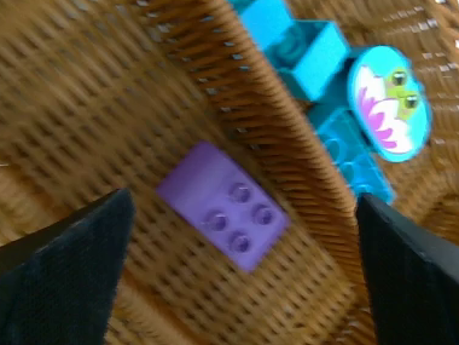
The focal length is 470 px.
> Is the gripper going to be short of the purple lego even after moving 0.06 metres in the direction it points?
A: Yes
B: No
B
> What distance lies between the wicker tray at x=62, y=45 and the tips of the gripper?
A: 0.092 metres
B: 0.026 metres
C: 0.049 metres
A
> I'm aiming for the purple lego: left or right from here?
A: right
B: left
B
